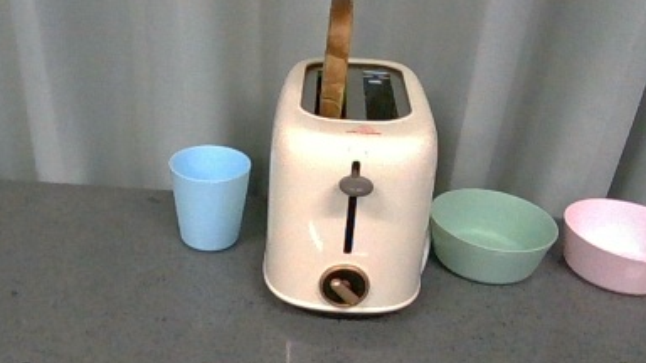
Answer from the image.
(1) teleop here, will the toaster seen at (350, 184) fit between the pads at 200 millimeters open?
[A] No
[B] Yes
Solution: [B]
